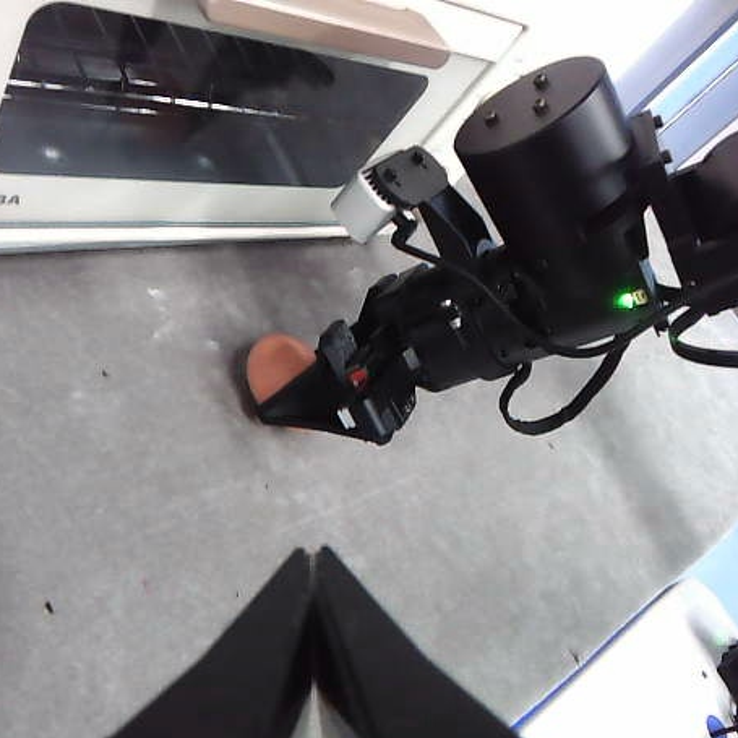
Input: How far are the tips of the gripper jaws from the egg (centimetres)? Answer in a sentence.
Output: The egg sits 28.8 centimetres from the gripper's fingertips.
